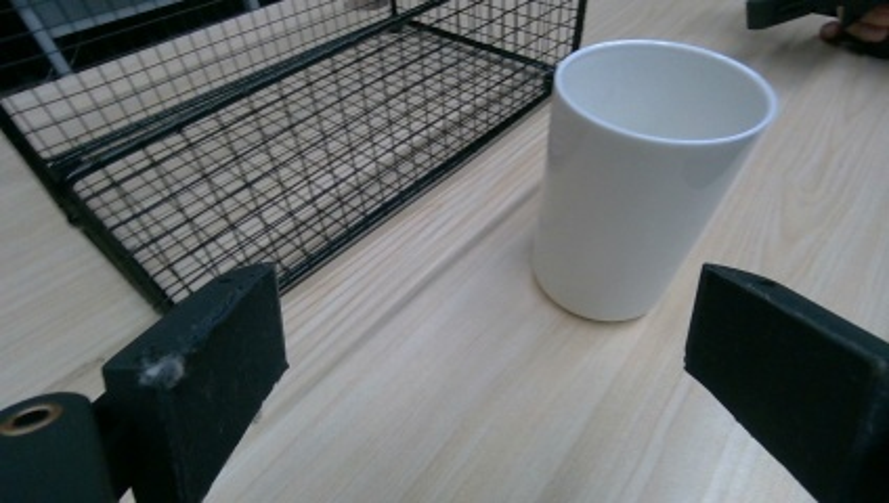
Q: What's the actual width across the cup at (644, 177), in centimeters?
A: Approximately 6.7 centimeters
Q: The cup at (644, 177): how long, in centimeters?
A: Approximately 11.5 centimeters
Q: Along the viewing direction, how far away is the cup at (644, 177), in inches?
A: Approximately 5.6 inches
